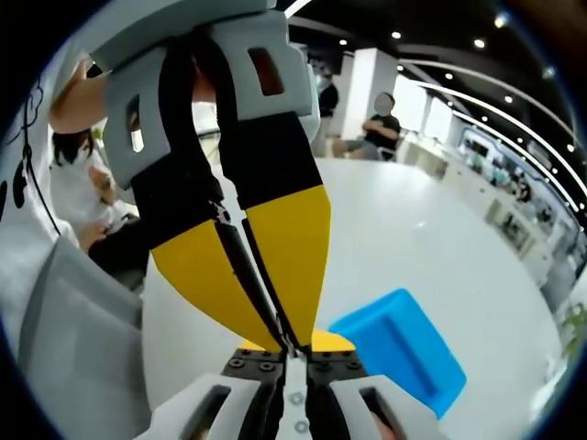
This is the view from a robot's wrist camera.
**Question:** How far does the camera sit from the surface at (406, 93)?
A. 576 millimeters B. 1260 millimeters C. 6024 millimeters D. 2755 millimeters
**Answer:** D

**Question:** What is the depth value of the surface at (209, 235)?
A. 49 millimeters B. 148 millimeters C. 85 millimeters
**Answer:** A

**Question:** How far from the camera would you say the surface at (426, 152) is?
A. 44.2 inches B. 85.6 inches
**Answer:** B

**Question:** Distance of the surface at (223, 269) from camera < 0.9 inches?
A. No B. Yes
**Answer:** A

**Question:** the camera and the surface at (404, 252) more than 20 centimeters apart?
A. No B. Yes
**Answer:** B

